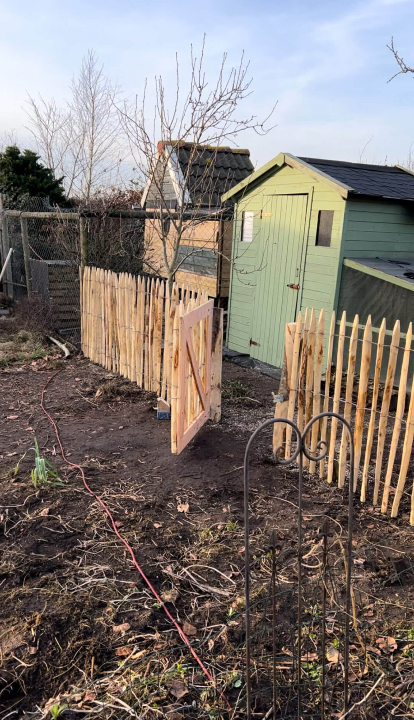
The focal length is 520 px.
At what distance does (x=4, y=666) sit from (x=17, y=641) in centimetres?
17

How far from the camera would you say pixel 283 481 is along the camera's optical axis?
4.79m

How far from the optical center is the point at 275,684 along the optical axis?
7.07 ft

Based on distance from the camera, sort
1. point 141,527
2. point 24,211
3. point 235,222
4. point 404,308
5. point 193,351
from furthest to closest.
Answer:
point 24,211
point 235,222
point 404,308
point 193,351
point 141,527

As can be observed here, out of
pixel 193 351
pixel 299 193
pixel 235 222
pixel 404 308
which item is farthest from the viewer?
pixel 235 222

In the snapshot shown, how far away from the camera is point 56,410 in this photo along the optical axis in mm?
6460

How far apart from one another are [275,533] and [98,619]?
165 centimetres

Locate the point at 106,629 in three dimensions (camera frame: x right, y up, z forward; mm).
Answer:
(-568, -1525, 2941)

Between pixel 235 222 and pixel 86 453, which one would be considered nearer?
pixel 86 453

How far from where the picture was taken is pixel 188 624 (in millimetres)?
2983

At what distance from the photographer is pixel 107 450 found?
17.5 feet

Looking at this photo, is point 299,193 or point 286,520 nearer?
point 286,520

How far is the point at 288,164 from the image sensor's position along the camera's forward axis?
783 centimetres

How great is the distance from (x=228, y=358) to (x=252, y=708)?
23.0 ft

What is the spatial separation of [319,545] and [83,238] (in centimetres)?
677

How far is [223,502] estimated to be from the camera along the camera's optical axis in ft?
14.4

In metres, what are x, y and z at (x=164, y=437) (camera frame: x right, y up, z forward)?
(-0.46, -0.85, 5.65)

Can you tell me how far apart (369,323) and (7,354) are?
6513 millimetres

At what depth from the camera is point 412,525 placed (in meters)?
4.08

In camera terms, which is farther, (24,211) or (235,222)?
(24,211)

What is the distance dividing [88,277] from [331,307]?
3779mm

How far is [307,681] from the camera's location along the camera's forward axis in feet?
8.58

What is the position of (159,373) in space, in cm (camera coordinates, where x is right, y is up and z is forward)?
(-62, -18, 677)
